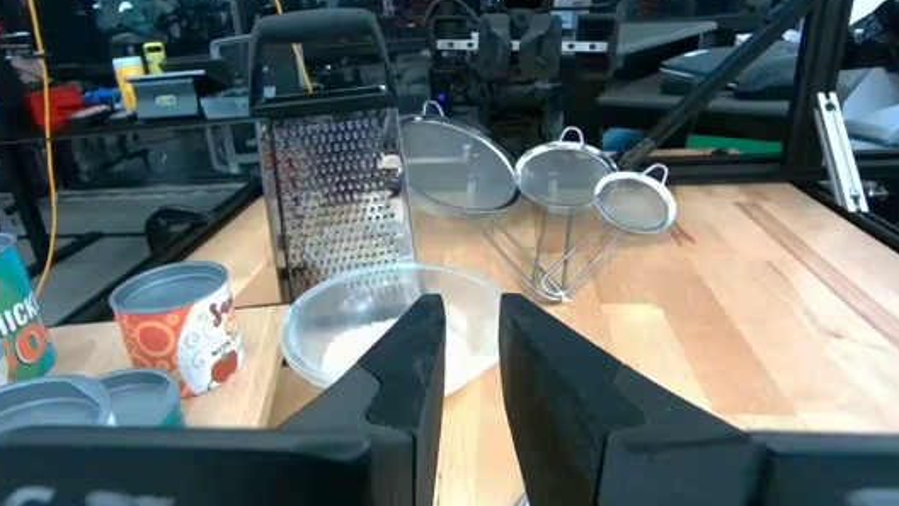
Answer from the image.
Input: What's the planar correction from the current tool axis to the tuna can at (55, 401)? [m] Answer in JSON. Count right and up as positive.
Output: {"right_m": -0.137, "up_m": -0.070}
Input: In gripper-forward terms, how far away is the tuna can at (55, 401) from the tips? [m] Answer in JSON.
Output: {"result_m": 0.061}
